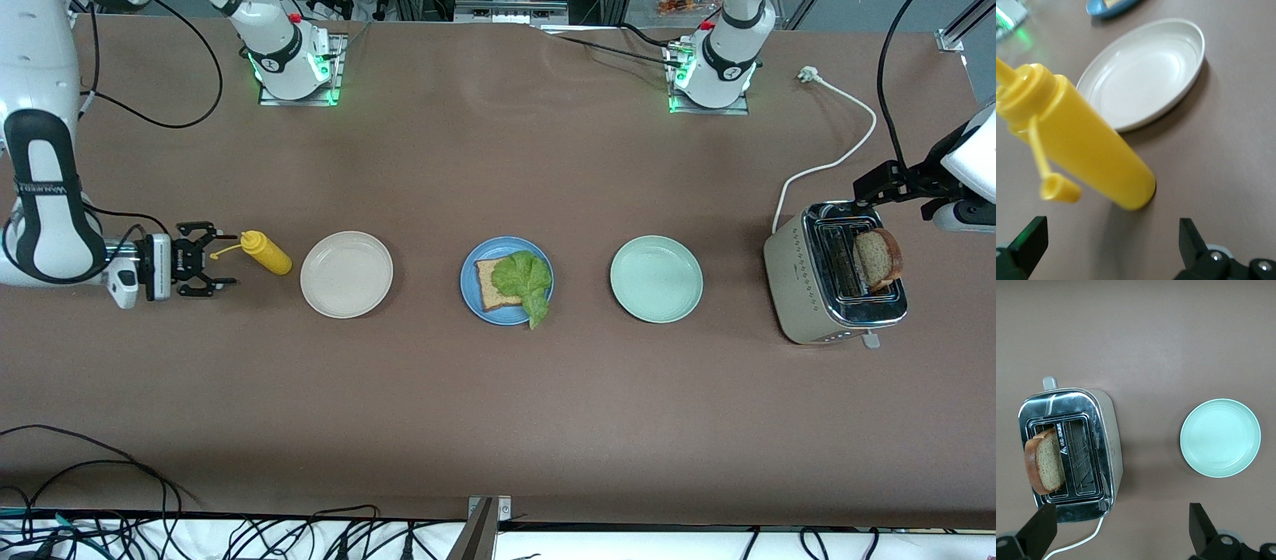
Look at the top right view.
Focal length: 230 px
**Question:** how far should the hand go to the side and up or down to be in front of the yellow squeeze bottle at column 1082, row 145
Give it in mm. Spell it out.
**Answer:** Twenty millimetres to the left, fifty-nine millimetres up.

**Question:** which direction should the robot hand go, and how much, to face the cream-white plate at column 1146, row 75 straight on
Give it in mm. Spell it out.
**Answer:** Thirty-five millimetres to the right, one hundred thirty-two millimetres up.

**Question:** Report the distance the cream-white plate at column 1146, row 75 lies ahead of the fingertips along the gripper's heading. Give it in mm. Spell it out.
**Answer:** One hundred sixty-seven millimetres.

